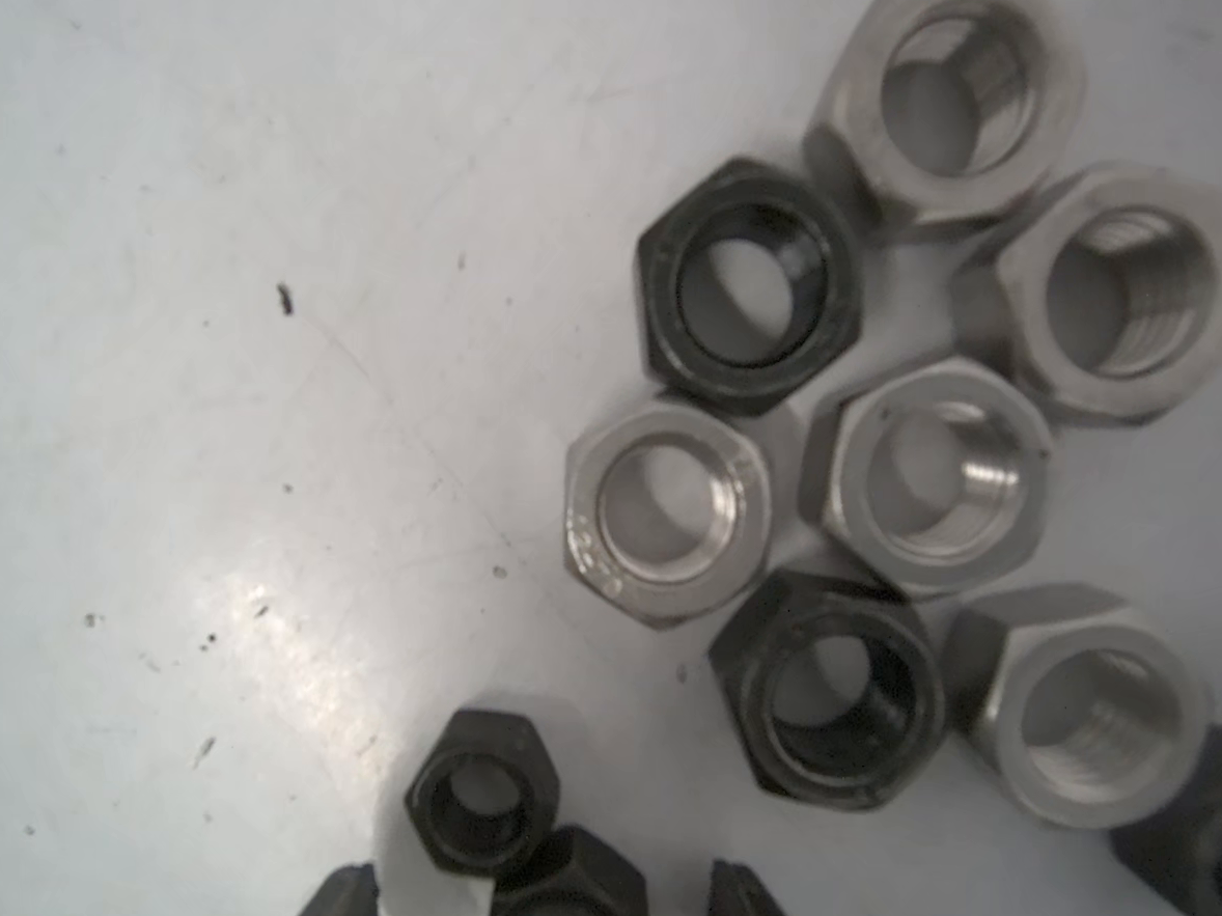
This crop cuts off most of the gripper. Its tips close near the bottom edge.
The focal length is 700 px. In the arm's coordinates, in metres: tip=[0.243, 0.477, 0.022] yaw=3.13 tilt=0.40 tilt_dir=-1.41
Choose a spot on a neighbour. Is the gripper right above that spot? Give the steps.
Neighbour: at (481, 789)
Going straight down, the gripper lands at: (555, 905)
Offset right in the picture ≈ -0.010 m
Offset up in the picture ≈ 0.015 m
Picture right, in the arm's axes = (cos(yaw), sin(yaw)) = (cos(3.13), sin(3.13)) = (-1.000, 0.012)
Picture up, in the arm's axes = (-sin(yaw), cos(yaw)) = (-0.012, -1.000)
Move = offset right × picture right + offset up × picture up = -0.010 × (-1.000, 0.012) + 0.015 × (-0.012, -1.000) = (0.010, -0.015) m
New position = tip + move = (0.243, 0.477) + (0.010, -0.015) = (0.253, 0.462) m
Distance to move = √(0.010² + (-0.015)²) = 0.018 m
Lined up (within 0.02 m)? 0.018 < 0.02, so yes
